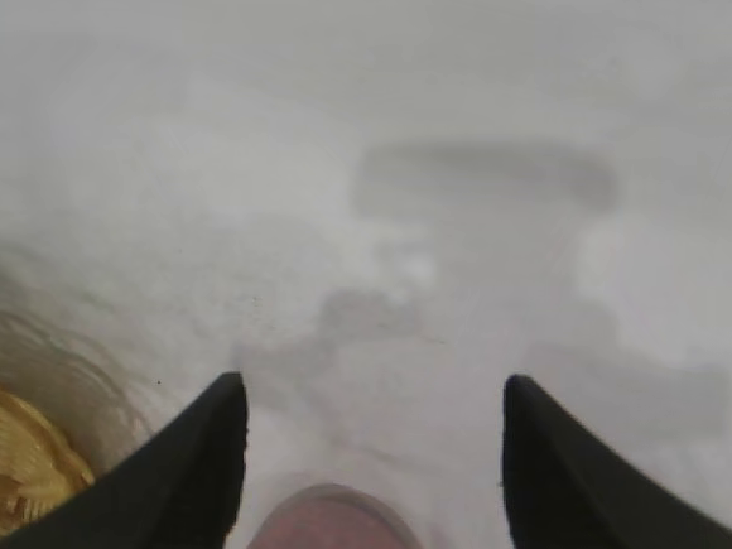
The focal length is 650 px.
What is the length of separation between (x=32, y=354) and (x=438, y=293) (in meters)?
0.173

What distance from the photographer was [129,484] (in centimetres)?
8.4

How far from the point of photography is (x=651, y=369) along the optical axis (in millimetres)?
234

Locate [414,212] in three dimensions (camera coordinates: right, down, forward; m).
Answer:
(0.019, -0.024, 0.248)

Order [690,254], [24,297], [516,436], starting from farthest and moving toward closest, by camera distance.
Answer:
[24,297], [690,254], [516,436]

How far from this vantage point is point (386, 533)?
0.792ft

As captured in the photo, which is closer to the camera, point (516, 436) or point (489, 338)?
point (516, 436)

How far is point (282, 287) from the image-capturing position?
258 mm

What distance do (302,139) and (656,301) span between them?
0.479 ft

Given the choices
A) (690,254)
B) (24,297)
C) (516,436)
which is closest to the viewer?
(516,436)

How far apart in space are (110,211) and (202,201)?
0.040m

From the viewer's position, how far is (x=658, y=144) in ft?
0.759

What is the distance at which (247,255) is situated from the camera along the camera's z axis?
260 millimetres

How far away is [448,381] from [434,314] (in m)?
0.026

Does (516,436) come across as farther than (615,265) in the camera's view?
No

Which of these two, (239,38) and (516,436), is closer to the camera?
(516,436)

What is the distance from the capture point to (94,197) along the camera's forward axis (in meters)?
0.272

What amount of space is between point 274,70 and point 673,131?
5.99 inches

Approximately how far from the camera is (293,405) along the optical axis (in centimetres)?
25.8

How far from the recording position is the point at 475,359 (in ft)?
0.804

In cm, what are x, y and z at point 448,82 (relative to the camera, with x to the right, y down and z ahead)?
(3.2, -7.3, 24.4)

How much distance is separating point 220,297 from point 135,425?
0.064 metres

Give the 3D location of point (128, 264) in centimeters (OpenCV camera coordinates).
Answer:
(-9.8, -0.4, 27.0)
